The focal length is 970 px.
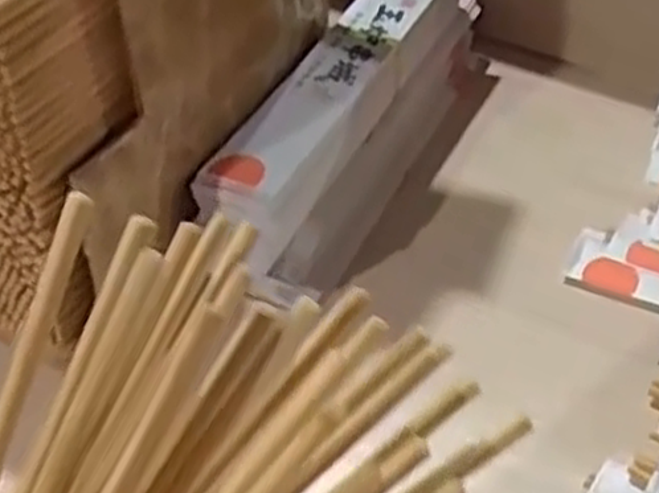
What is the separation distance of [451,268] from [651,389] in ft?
0.45

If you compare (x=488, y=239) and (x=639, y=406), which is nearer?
(x=639, y=406)

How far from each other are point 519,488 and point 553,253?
168 mm

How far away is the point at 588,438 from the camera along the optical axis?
0.46 metres

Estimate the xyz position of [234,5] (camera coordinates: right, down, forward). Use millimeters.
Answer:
(-48, -122, 489)

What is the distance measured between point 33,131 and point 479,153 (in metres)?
0.31

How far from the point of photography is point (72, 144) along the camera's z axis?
17.29 inches

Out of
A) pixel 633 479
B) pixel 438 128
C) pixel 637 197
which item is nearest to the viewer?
pixel 633 479

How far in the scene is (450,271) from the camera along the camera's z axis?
1.839 feet

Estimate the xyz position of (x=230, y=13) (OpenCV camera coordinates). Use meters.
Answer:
(-0.050, -0.117, 0.489)

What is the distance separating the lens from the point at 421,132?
0.66 m

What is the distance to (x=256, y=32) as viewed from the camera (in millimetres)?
519

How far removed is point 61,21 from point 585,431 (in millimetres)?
303

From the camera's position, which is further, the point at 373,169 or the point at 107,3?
the point at 373,169

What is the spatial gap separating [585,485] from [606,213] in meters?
0.20

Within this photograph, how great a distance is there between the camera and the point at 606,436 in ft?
1.49

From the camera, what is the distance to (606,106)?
642mm

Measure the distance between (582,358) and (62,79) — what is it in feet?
0.95

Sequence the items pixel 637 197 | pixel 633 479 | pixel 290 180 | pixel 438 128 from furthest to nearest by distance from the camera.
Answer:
1. pixel 438 128
2. pixel 637 197
3. pixel 290 180
4. pixel 633 479

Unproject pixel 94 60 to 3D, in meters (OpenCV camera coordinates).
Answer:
(-0.104, -0.083, 0.432)

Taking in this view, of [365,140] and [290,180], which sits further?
[365,140]

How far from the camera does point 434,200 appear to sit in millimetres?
607

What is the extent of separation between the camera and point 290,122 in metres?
0.53
